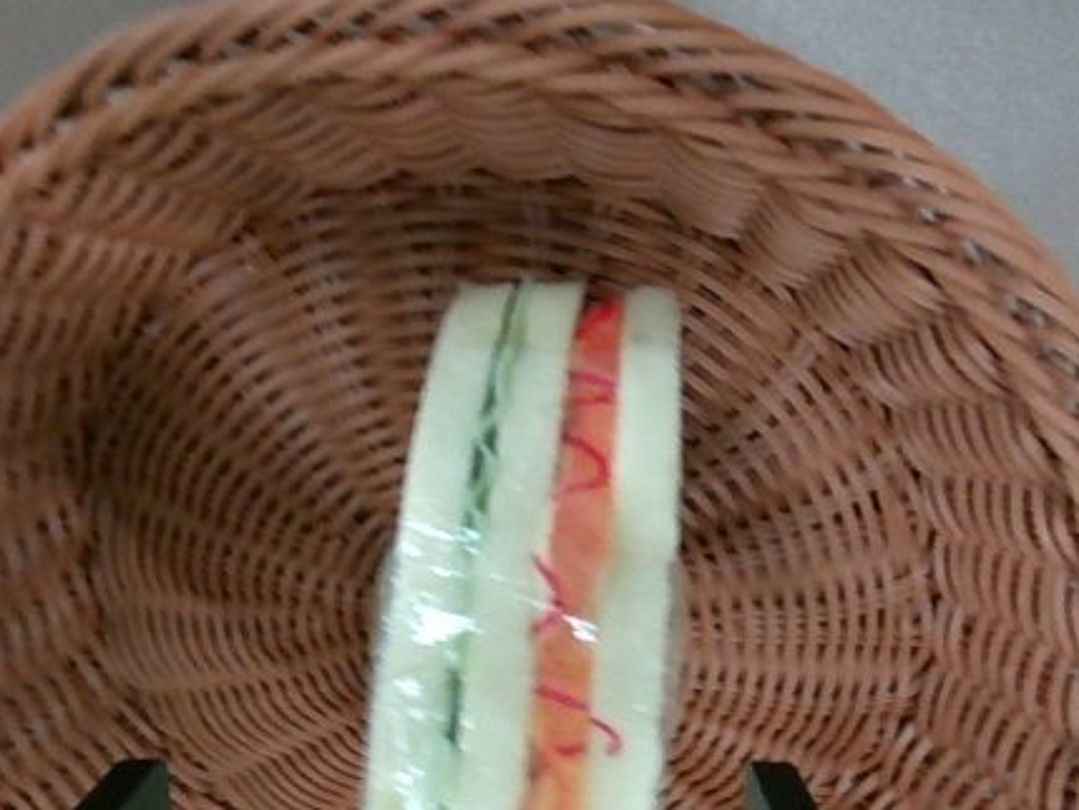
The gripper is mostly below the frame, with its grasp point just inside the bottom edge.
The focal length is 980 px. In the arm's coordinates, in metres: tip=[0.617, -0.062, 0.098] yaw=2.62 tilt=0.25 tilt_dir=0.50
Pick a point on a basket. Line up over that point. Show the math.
Basket: at (132, 388)
Spot straight below the gripper: (465, 775)
Error right in the picture: about -0.099 m
Error up in the picture: about 0.038 m
Picture right, in the arm's axes = (cos(yaw), sin(yaw)) = (cos(2.62), sin(2.62)) = (-0.867, 0.498)
Picture up, in the arm's axes = (-sin(yaw), cos(yaw)) = (-0.498, -0.867)
Move = error right * picture right + error up * picture up = -0.099 * (-0.867, 0.498) + 0.038 * (-0.498, -0.867) = (0.067, -0.082) m
Goal = tip + move = (0.617, -0.062) + (0.067, -0.082) = (0.684, -0.144) m
Distance to move = sqrt(0.067^2 + (-0.082)^2) = 0.106 m
Lined up before moving (within 0.02 m)? 0.106 >= 0.02, so no
